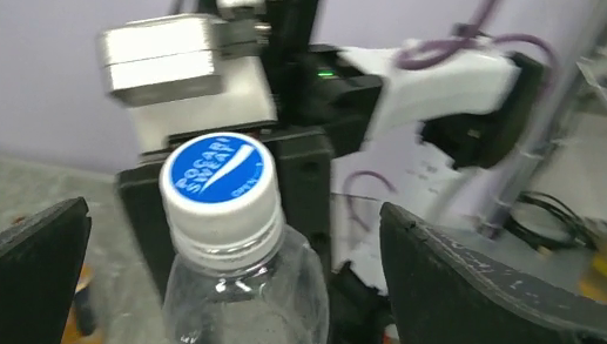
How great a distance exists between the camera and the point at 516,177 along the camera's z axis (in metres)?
0.892

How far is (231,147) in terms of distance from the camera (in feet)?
0.442

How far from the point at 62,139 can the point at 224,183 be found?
0.900 metres

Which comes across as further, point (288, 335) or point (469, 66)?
point (469, 66)

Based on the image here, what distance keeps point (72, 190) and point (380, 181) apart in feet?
1.846

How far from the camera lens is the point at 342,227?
92.3 centimetres

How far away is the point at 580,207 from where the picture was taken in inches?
45.65

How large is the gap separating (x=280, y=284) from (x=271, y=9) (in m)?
0.160

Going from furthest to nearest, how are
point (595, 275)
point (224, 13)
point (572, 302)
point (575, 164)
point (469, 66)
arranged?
point (575, 164) → point (595, 275) → point (469, 66) → point (224, 13) → point (572, 302)

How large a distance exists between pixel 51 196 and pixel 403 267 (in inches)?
34.15

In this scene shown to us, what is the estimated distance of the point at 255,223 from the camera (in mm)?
130

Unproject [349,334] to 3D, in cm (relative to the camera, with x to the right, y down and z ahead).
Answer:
(5.7, 20.9, 67.1)

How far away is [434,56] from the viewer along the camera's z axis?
1.399ft

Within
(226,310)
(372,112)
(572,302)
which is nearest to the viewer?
(572,302)

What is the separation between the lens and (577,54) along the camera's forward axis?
747 millimetres

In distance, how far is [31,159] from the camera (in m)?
0.947

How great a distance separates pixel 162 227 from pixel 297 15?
0.139 metres

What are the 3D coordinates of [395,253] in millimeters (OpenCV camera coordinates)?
(23, 21, 135)

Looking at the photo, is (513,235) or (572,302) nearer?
(572,302)

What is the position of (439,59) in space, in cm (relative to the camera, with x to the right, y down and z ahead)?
(11.1, -9.3, 42.5)

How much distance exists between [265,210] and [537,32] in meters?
0.771

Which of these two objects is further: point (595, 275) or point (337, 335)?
point (595, 275)

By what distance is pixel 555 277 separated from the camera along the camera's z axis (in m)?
0.917
